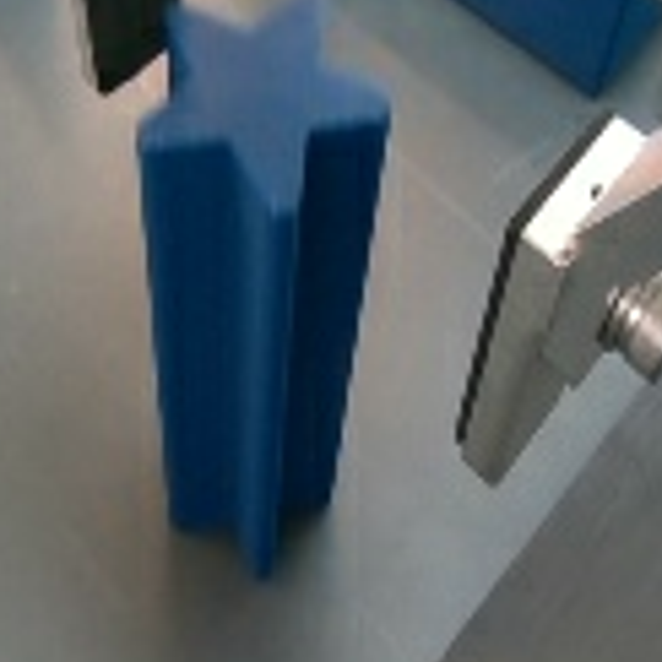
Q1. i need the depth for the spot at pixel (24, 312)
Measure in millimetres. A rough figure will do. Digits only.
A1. 242

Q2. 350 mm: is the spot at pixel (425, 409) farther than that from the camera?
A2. No

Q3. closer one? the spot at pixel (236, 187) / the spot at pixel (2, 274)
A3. spot at pixel (236, 187)

